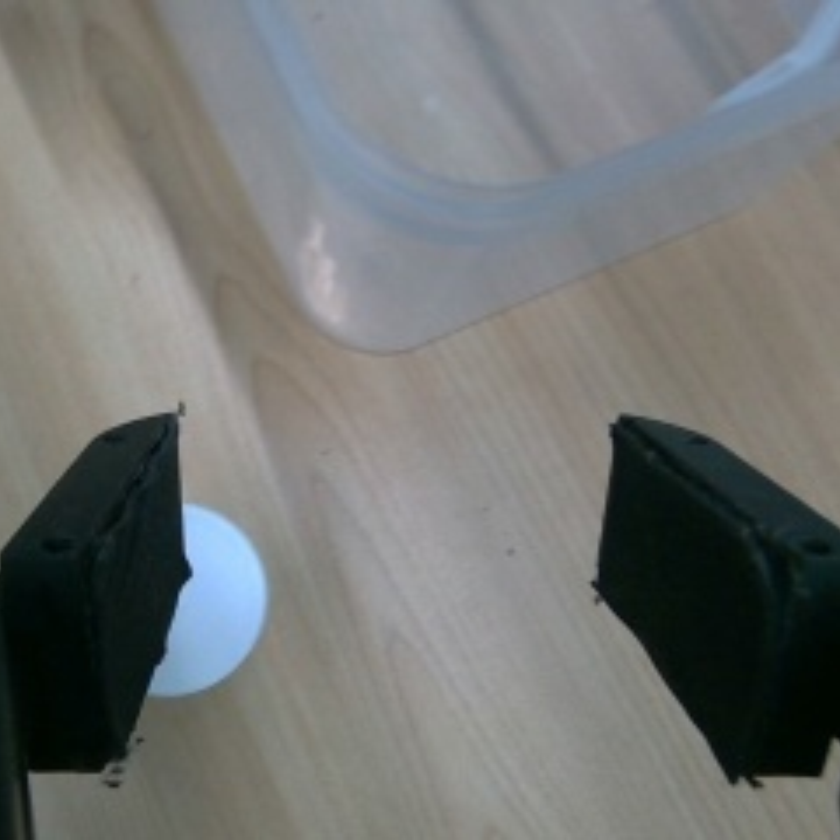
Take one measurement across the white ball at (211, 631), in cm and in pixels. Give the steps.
Actual size ≈ 3.5 cm
Edges: (200, 691), (232, 523)
Apparent size = √((232 - 200)² + (691 - 523)²) = 171 px
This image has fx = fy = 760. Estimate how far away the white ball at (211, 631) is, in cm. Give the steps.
Depth = focal length · actual size / apparent size = 760 · 3.5 / 171 = 15.6 cm
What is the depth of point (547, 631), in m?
0.219
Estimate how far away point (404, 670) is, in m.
0.213
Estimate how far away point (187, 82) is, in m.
0.244
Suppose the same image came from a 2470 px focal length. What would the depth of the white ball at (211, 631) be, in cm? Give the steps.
Depth = focal length · actual size / apparent size = 2470 · 3.5 / 171 = 50.6 cm
